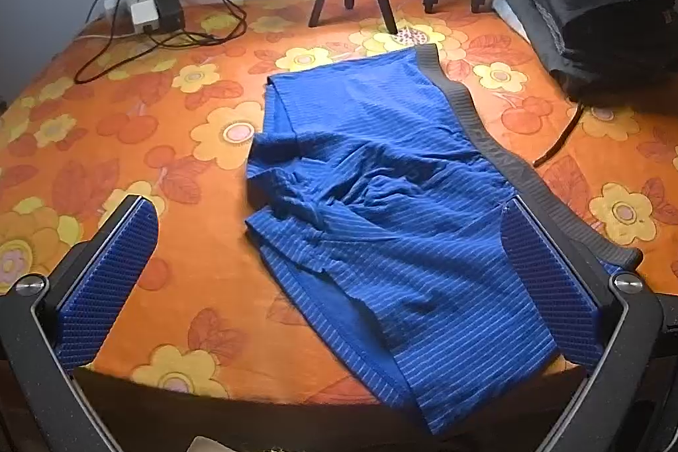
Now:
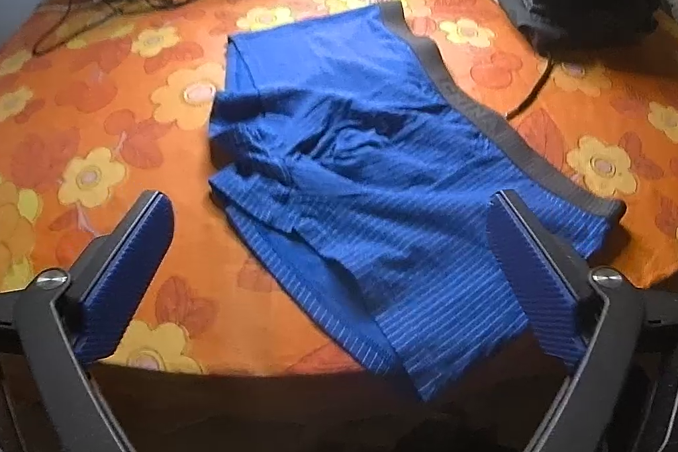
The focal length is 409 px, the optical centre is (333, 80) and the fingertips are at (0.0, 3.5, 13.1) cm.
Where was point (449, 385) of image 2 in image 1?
[458, 420]
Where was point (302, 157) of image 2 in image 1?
[335, 202]
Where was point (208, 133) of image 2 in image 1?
[246, 173]
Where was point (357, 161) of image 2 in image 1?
[387, 207]
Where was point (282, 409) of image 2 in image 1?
[300, 434]
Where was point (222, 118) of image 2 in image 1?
[260, 160]
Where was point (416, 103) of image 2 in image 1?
[446, 150]
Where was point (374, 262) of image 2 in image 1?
[396, 304]
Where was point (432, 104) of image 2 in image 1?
[461, 152]
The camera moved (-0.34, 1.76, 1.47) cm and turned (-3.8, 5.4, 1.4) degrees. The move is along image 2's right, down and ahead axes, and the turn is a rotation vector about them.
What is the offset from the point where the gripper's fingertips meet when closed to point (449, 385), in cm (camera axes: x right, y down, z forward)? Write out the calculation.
In image 1: (458, 420)
Lens distortion: too large to triangulate
Depth by eye: about 17.7 cm
Right of the camera: about 6.6 cm
Down from the camera: about 17.3 cm
From the fingertips = (right, down, depth) - fingertips = (6.6, 17.3, 17.7) - (0.0, 3.5, 13.1) = (6.6, 13.8, 4.6) cm
Between the fingers? no
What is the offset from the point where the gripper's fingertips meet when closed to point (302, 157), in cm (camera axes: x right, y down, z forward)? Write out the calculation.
In image 1: (335, 202)
Lens distortion: too large to triangulate
Depth by eye: about 30.4 cm
Right of the camera = (x - centre x) * depth / focal length = (302 - 333) * 30.4 / 409 = -2.3 cm
Down from the camera = (y - centre y) * depth / focal length = (157 - 80) * 30.4 / 409 = 5.7 cm
From the fingertips = (right, down, depth) - fingertips = (-2.3, 5.7, 30.4) - (0.0, 3.5, 13.1) = (-2.3, 2.2, 17.3) cm
Between the fingers? no
